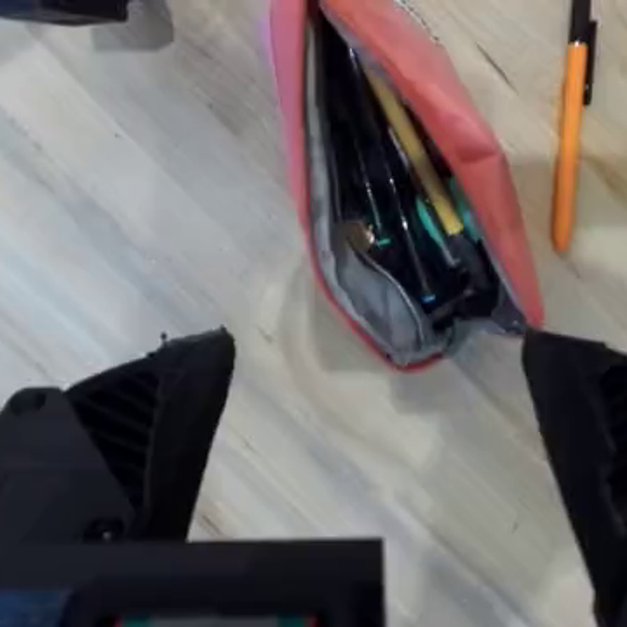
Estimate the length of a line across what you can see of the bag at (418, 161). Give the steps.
Physical span ≈ 9.7 cm
Edge pixels: (295, 198), (495, 139)
Span in pixels = √((495 - 295)² + (198 - 139)²) = 209 px
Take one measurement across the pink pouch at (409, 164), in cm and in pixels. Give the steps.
Physical span ≈ 9.7 cm
Edge pixels: (295, 198), (496, 140)
Span in pixels = √((496 - 295)² + (198 - 140)²) = 209 px
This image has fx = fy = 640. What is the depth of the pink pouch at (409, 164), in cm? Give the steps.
Depth = focal length × physical span / span in pixels = 640 × 9.7 / 209 = 29.7 cm
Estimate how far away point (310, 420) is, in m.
0.41
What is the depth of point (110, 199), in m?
0.39
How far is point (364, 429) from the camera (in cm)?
41.0
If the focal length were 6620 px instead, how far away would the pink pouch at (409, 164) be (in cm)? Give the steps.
Depth = focal length × physical span / span in pixels = 6620 × 9.7 / 209 = 307.2 cm
